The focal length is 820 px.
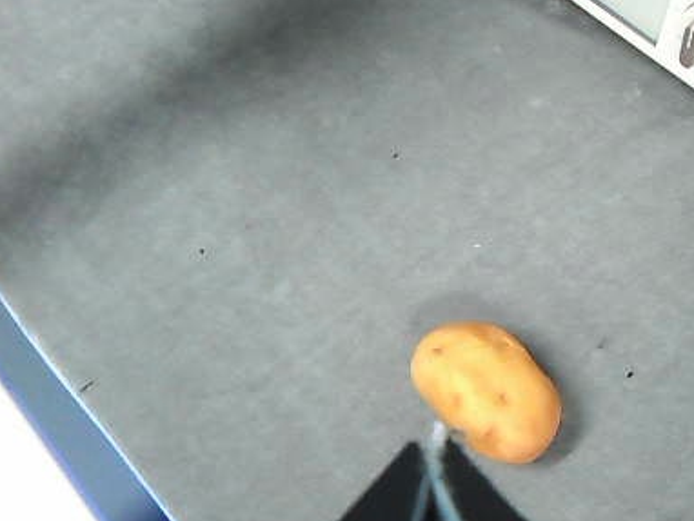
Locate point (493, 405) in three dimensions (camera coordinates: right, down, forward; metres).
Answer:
(0.077, 0.077, 0.424)

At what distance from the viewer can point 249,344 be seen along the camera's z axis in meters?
0.514

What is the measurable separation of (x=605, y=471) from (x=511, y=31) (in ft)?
1.062

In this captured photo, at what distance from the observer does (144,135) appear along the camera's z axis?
0.594 meters

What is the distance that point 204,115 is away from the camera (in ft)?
1.957

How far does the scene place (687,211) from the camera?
0.515 metres

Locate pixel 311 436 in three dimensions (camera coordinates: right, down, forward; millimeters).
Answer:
(-21, 104, 482)

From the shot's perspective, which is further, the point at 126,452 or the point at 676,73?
the point at 676,73

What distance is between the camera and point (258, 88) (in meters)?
0.602

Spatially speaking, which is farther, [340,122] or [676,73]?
[340,122]

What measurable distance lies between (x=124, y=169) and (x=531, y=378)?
318 mm

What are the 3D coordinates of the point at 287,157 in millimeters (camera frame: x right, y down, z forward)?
(-40, -71, 572)

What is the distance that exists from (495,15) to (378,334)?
10.39 inches

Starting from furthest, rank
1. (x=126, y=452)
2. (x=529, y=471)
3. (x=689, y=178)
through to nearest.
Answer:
1. (x=689, y=178)
2. (x=126, y=452)
3. (x=529, y=471)

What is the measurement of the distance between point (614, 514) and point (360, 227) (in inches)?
9.37

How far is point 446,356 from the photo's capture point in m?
0.441

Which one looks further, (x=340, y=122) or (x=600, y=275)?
(x=340, y=122)

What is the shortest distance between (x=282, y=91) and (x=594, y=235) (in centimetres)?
24.3

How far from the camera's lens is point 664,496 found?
44.0cm

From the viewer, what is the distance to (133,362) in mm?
517

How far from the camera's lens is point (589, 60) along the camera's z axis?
22.72 inches

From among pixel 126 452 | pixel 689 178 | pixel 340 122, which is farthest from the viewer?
pixel 340 122

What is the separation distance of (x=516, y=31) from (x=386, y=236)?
0.191 m
